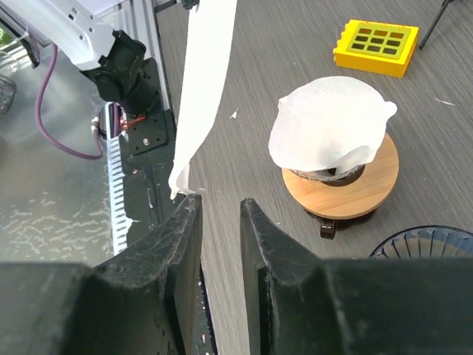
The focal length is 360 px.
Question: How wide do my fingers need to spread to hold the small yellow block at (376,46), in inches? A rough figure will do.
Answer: 3 inches

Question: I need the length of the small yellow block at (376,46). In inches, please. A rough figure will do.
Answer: 4 inches

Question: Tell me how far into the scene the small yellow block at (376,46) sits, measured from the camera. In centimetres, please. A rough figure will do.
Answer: 50 centimetres

